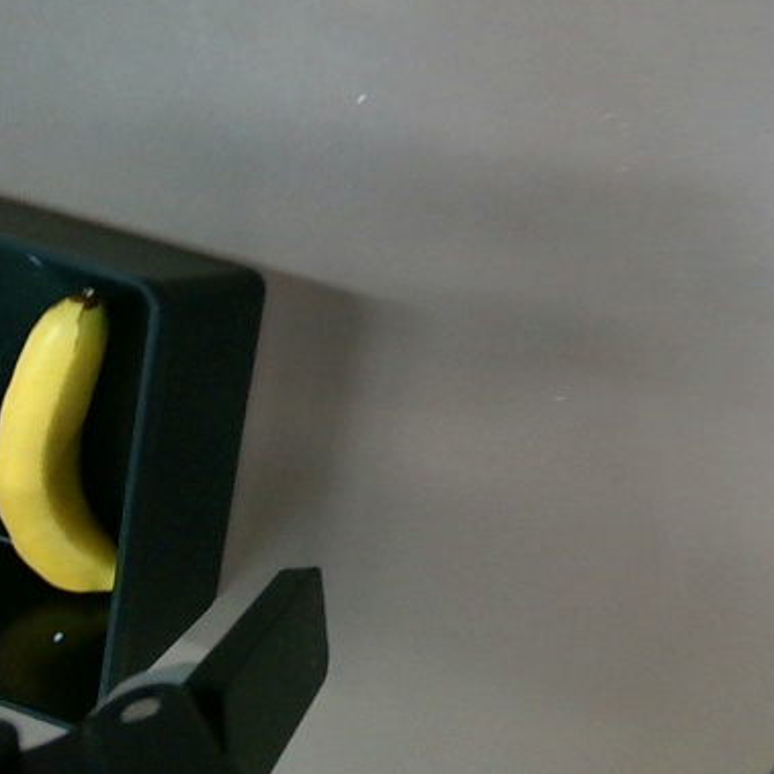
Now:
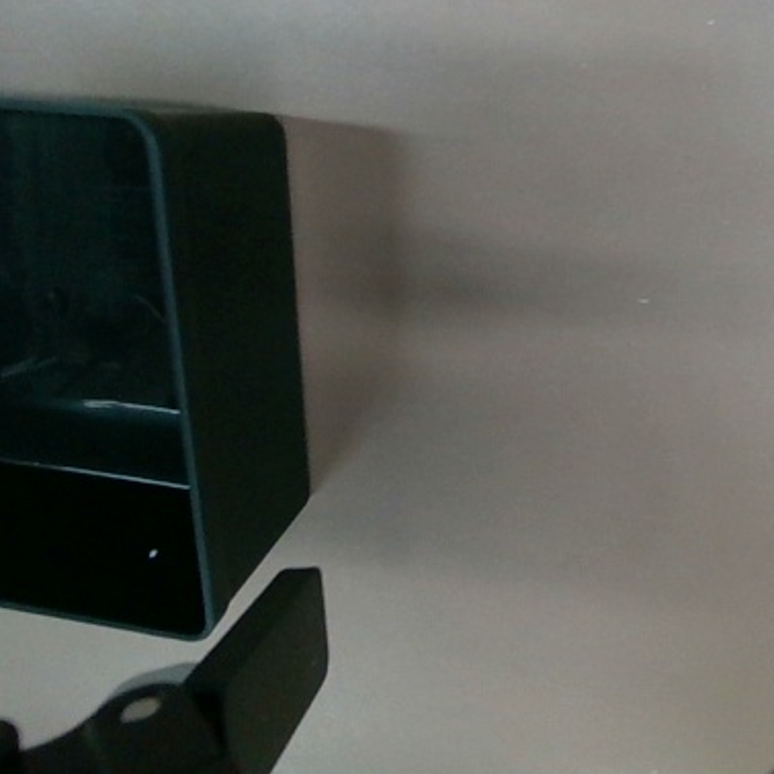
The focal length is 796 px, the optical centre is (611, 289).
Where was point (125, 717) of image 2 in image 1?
on the gripper
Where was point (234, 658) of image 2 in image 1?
on the gripper
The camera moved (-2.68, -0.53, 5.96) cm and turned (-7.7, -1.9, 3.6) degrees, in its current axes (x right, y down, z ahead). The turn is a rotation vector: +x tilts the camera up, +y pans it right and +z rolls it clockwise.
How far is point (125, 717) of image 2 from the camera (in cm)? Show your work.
Same point in image 1: it moves with the camera, so can't triangulate
Depth by eye ~ 10.1 cm
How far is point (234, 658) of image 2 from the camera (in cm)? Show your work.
Same point in image 1: it moves with the camera, so can't triangulate
Depth by eye ~ 11.7 cm
